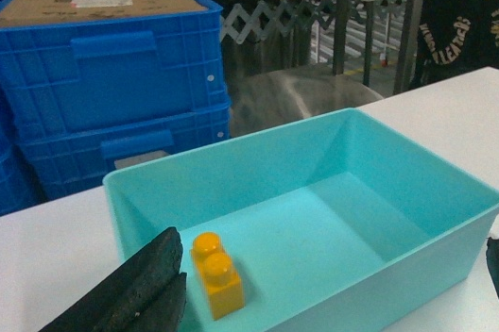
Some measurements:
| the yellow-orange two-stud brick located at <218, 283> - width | 3.2 cm |
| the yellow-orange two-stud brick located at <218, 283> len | 7.7 cm |
